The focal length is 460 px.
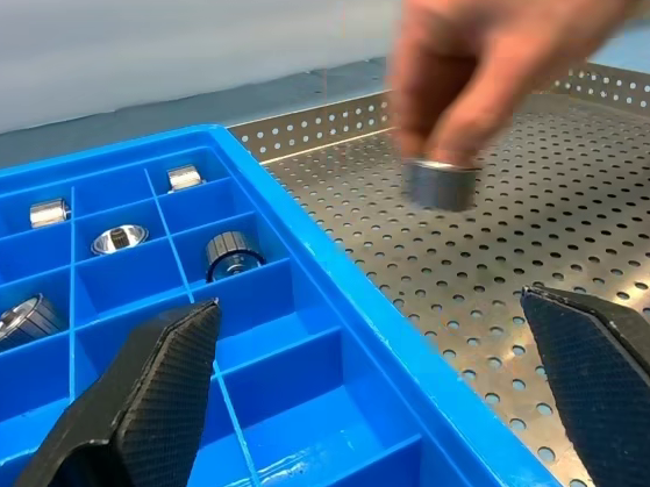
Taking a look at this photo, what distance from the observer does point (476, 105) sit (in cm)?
18.1

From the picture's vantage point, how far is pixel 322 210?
36.4 centimetres

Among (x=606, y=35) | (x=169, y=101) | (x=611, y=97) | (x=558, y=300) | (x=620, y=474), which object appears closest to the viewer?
(x=620, y=474)

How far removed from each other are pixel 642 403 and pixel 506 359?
167 mm

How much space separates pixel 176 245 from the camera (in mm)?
274

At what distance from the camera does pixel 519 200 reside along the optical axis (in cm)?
34.9

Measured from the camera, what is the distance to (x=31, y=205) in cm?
32.7

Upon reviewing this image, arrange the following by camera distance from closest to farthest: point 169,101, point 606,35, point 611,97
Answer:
1. point 606,35
2. point 611,97
3. point 169,101

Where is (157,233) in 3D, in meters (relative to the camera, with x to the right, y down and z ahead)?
(-0.115, -0.007, 0.315)

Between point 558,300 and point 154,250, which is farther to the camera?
point 154,250

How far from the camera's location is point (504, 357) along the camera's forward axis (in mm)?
225

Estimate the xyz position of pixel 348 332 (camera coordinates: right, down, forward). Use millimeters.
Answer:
(10, 37, 191)

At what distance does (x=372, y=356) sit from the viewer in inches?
6.92

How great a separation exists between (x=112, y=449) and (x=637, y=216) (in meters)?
0.362

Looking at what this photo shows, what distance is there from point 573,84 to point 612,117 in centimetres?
8.9

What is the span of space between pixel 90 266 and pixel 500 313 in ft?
0.753

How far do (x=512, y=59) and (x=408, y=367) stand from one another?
4.86 inches

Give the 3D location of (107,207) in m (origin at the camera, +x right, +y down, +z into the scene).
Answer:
(-0.166, -0.027, 0.350)

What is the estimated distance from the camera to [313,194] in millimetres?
390

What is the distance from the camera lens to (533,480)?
0.122 metres

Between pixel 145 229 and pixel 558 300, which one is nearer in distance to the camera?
pixel 558 300

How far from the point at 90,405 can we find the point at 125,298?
223mm

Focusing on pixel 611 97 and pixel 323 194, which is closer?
pixel 323 194
